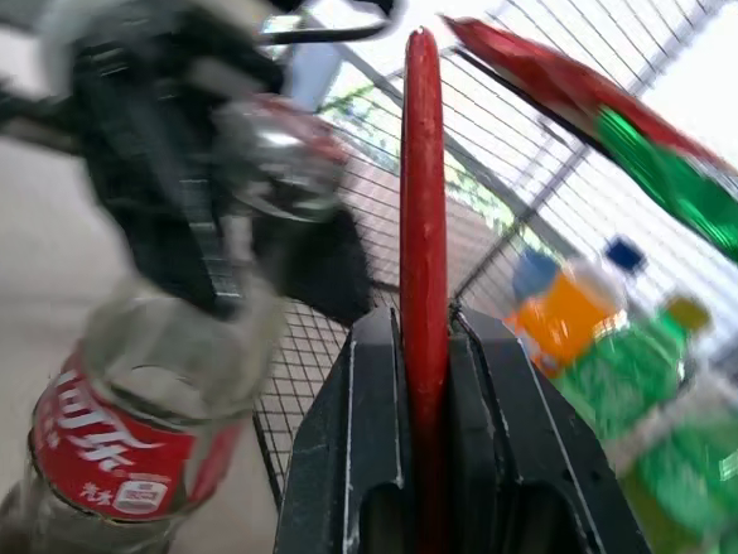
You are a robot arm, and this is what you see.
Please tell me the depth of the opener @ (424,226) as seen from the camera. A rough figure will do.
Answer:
7 cm
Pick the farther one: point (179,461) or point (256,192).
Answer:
Point (179,461)
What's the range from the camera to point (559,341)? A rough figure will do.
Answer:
35 cm
